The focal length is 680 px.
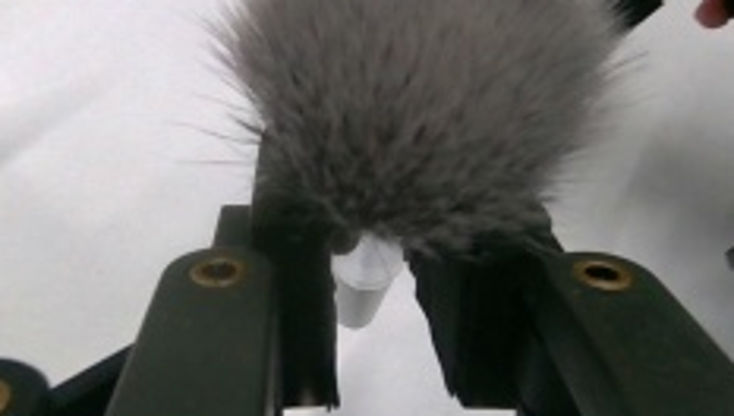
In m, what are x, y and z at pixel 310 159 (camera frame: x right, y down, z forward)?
(-0.007, -0.006, 0.086)

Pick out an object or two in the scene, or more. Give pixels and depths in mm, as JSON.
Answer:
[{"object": "fluffy grey brush", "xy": [417, 61], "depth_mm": 84}]

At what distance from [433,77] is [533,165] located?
17mm

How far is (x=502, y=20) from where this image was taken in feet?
0.282

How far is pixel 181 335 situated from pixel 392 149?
0.034 m

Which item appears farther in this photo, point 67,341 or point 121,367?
point 67,341

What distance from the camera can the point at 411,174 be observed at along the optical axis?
85 mm

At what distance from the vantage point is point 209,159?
250 millimetres

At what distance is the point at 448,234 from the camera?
87 millimetres

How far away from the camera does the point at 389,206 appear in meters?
0.086

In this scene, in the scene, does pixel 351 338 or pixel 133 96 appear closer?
pixel 351 338

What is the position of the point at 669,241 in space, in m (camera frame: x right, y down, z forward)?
(0.124, 0.014, 0.287)

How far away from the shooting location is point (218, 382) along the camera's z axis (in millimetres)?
62

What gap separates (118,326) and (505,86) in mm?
160

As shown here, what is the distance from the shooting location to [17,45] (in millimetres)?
258

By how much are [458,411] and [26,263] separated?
0.474 ft

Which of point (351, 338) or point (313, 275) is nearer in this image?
point (313, 275)

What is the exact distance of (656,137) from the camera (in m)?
0.325
